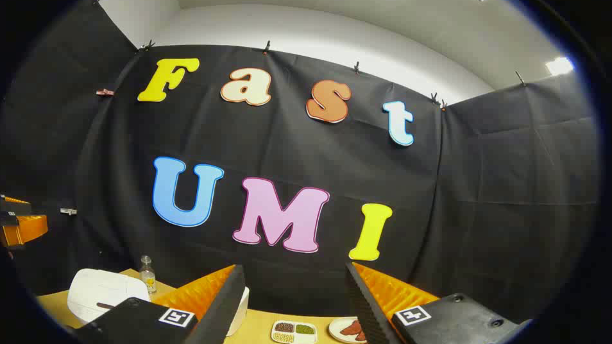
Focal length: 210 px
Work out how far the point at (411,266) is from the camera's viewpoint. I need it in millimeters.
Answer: Around 891 mm.
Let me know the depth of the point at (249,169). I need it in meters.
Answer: Around 0.826 m.
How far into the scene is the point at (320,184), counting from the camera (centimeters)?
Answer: Around 86.4 cm.
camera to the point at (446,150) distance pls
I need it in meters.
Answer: Around 0.967 m.
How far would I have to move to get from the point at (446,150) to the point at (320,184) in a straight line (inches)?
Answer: Around 30.5 in.
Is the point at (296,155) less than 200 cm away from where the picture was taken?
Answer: Yes.
